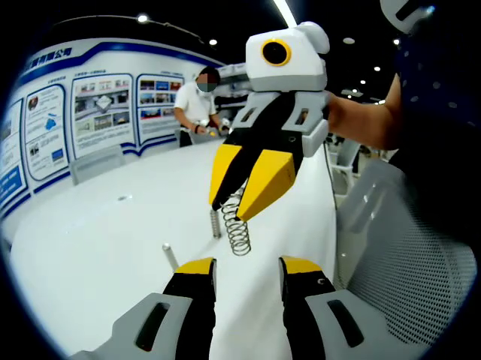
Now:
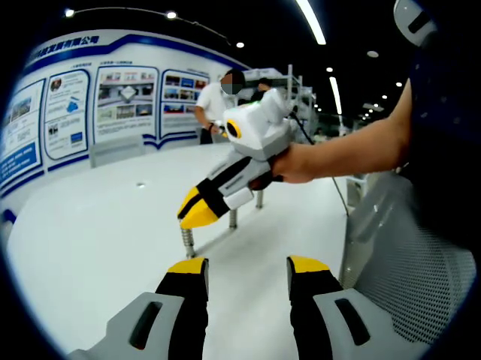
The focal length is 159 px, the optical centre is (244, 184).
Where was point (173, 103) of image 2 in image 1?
[149, 108]
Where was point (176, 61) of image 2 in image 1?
[150, 65]
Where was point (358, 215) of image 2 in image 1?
[347, 206]
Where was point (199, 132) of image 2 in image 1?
[178, 134]
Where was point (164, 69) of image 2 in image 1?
[138, 74]
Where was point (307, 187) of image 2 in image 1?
hidden
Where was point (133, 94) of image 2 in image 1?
[109, 103]
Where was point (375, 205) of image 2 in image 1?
[365, 196]
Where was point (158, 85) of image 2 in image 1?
[133, 91]
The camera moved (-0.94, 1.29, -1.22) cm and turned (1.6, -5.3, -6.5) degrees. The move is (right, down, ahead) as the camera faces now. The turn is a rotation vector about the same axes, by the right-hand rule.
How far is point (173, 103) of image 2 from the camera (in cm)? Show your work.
Same point in image 1: (149, 108)
Lens distortion: too large to triangulate
Estimated depth ≈ 208.7 cm
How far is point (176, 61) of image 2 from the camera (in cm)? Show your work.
Same point in image 1: (150, 65)
Lens distortion: too large to triangulate
Estimated depth ≈ 179.3 cm
